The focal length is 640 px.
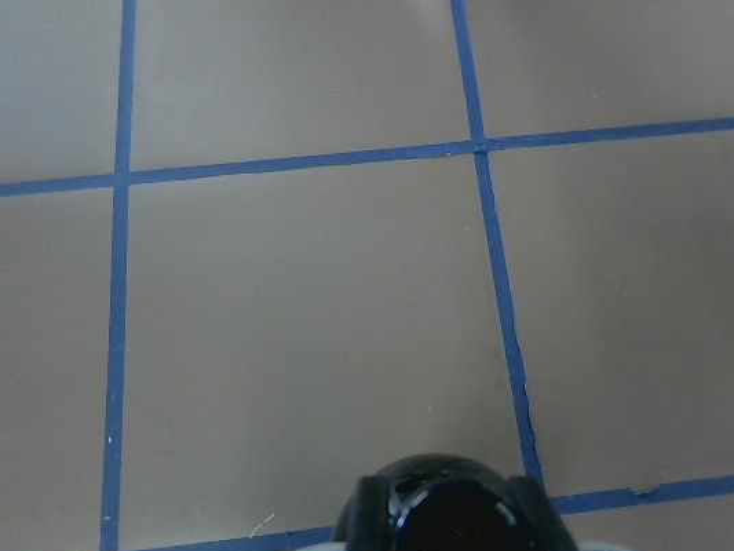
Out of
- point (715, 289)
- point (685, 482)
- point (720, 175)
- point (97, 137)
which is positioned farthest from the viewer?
point (97, 137)

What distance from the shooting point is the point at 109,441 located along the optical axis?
0.380 meters

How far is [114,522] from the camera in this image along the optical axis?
364 mm

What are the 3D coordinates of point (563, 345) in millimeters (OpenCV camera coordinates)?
(122, 43, 389)

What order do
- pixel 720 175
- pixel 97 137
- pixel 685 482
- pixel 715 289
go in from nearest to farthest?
pixel 685 482
pixel 715 289
pixel 720 175
pixel 97 137

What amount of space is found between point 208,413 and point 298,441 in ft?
0.184

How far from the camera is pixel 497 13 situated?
0.479m

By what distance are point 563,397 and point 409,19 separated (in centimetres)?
29.7

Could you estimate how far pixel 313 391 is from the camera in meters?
0.385

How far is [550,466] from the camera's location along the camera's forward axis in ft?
1.194

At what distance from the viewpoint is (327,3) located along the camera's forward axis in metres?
0.487

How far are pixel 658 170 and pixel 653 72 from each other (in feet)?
0.266

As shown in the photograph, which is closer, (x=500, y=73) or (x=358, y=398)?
(x=358, y=398)

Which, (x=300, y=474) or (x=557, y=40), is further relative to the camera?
(x=557, y=40)

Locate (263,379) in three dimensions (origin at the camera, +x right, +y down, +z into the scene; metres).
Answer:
(-0.062, 0.063, 0.389)

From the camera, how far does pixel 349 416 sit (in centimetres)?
37.9

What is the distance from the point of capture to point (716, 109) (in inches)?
17.47

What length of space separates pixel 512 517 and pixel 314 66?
390 millimetres

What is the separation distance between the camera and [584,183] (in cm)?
42.7

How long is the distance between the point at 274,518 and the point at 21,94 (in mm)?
346

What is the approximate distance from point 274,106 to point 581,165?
0.219 m

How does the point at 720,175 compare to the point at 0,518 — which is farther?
the point at 720,175

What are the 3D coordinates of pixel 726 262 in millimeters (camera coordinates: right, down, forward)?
(234, -9, 404)
